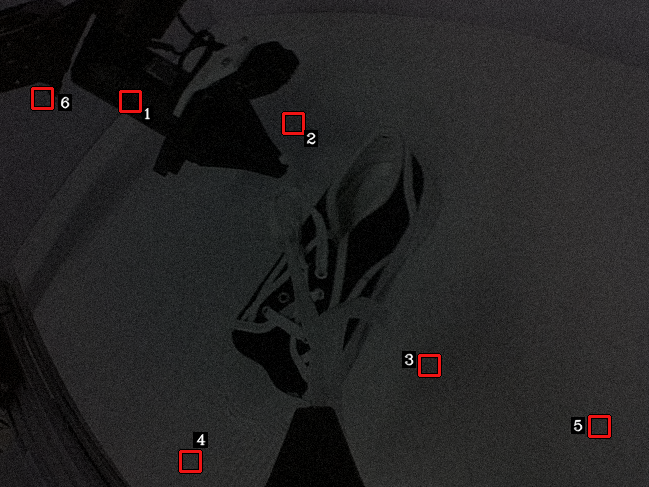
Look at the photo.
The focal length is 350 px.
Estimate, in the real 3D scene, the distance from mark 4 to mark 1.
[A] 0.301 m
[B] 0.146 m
A
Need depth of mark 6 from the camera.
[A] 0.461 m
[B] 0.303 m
A
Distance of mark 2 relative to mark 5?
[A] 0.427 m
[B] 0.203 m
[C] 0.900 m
A
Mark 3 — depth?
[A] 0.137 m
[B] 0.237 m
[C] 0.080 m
B
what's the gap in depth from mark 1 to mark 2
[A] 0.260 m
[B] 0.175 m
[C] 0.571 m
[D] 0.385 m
B
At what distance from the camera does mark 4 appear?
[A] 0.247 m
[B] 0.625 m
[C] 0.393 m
A
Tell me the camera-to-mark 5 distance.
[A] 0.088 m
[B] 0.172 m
B
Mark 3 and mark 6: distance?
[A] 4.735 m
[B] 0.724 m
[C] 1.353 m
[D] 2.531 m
B
